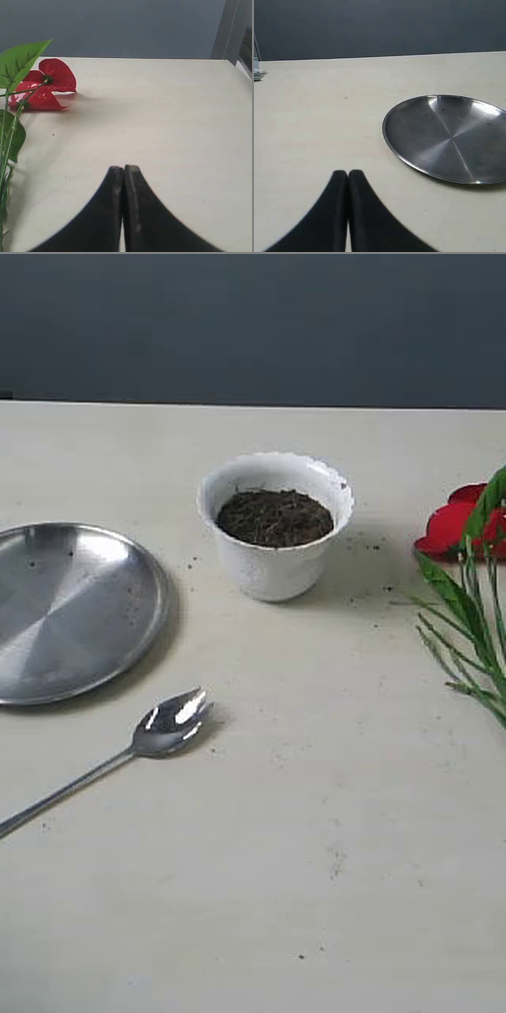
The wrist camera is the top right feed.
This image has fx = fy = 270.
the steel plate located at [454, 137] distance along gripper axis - 26.1 cm
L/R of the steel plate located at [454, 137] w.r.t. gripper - right
